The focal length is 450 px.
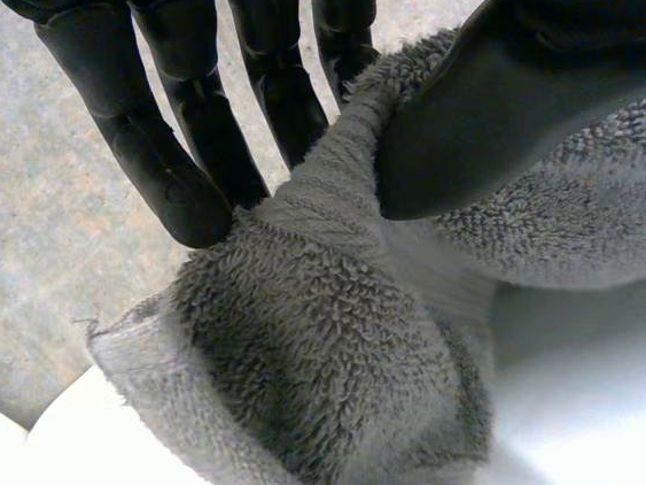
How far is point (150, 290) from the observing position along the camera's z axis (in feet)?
2.194

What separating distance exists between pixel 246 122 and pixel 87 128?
0.215m

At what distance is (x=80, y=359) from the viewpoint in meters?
0.645

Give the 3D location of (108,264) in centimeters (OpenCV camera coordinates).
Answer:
(-30.5, 3.2, 63.8)

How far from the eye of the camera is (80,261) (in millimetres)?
623

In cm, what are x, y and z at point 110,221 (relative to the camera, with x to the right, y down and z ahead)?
(-29.7, -3.0, 62.8)

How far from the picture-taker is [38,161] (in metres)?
0.580

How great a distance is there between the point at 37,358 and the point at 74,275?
127 mm

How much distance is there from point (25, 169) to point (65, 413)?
1.040 feet

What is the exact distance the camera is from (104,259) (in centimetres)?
63.4

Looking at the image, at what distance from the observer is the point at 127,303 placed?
0.660 metres

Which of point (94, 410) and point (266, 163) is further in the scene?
point (266, 163)

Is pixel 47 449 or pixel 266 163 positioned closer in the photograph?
pixel 47 449

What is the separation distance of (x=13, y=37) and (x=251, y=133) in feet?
1.029

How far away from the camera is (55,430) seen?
0.551 metres

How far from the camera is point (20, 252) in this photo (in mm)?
590

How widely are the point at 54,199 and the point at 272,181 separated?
0.303 meters

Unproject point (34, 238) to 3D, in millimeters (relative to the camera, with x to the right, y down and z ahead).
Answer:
(-382, -5, 594)

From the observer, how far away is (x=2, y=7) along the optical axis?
53.5 centimetres

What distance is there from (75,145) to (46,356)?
29.7 cm
